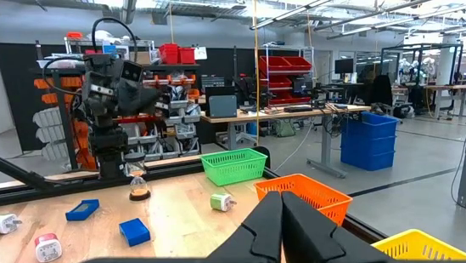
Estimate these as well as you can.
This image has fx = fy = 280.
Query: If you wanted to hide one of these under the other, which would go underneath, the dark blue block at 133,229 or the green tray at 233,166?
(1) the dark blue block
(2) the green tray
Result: 1
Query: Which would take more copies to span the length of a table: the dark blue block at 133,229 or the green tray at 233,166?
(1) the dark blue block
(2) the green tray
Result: 1
